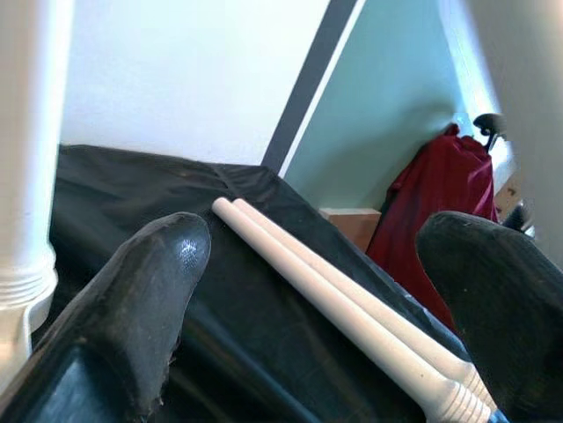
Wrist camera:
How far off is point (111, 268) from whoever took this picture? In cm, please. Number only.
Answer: 6.7
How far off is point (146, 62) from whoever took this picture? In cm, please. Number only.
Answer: 56.7
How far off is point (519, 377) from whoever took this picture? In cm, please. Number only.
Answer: 6.7
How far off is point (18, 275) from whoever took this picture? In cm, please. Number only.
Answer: 22.9
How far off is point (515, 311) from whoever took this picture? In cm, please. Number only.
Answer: 6.8
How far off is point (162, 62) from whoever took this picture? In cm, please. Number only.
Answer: 58.4
